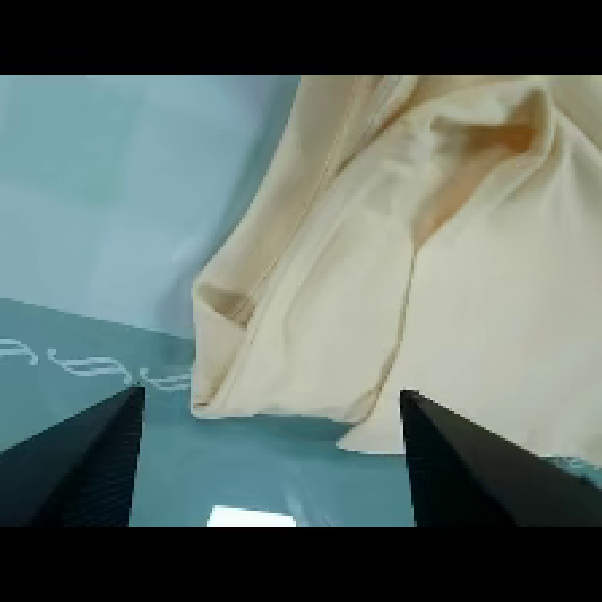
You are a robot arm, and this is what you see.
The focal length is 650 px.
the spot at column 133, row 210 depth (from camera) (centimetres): 22.8
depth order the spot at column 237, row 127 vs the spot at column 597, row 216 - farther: spot at column 597, row 216
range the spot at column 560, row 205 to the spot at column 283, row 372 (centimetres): 14.8
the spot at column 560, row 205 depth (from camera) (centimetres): 29.3
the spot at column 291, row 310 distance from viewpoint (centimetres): 26.0
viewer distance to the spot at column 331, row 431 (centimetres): 29.7
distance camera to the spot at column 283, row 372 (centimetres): 26.7
